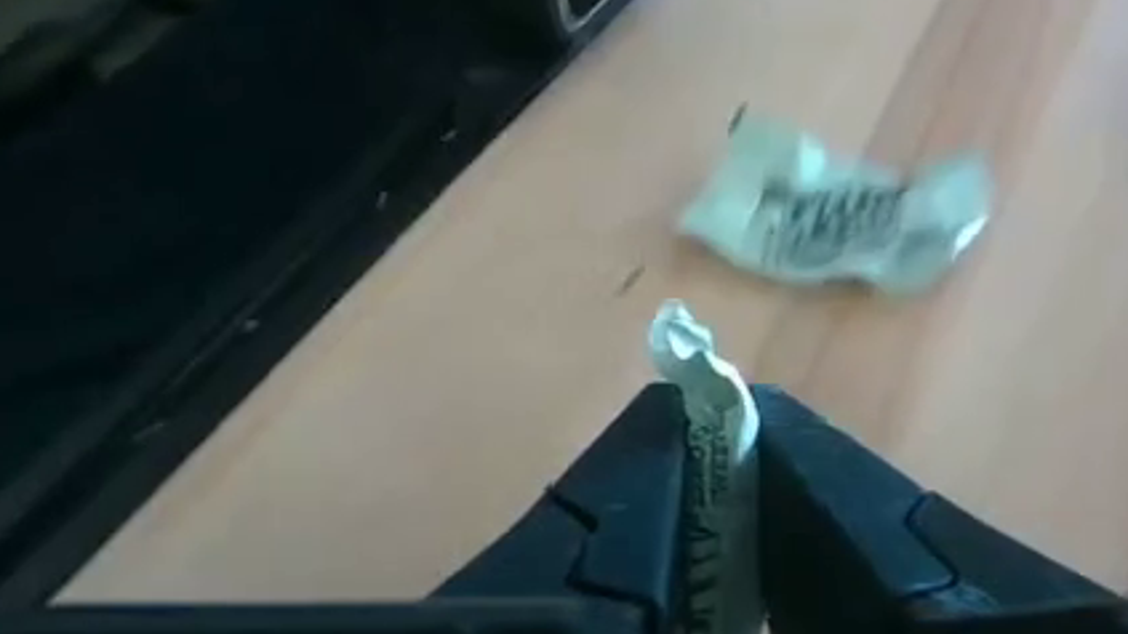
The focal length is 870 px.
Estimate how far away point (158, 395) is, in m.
0.142
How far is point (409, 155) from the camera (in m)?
0.174
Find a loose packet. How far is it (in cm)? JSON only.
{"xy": [838, 219], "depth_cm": 16.3}
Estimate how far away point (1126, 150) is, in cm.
18.2
